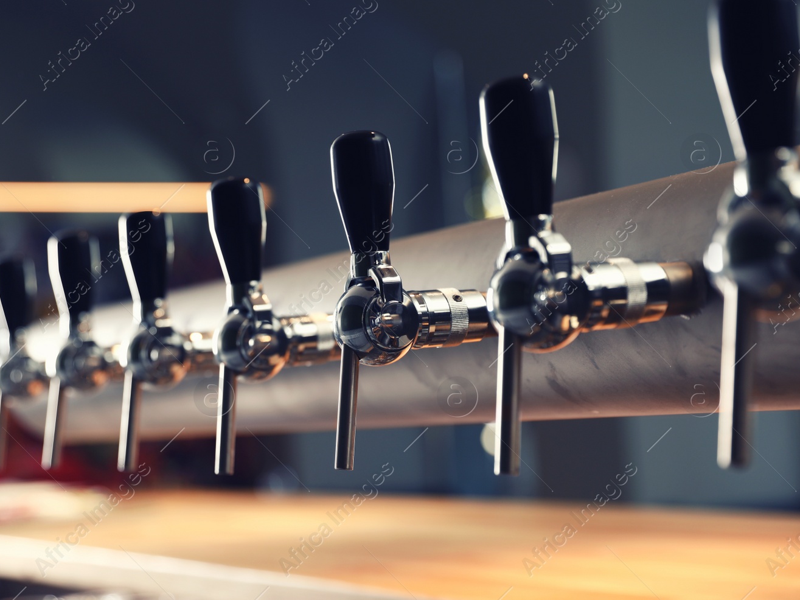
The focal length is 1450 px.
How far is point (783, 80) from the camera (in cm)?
56.9
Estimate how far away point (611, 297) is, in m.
0.672
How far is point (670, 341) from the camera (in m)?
0.700
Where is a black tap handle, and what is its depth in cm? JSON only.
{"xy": [760, 66], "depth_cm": 57.2}
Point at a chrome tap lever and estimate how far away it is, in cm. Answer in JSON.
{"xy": [525, 243], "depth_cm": 67.7}
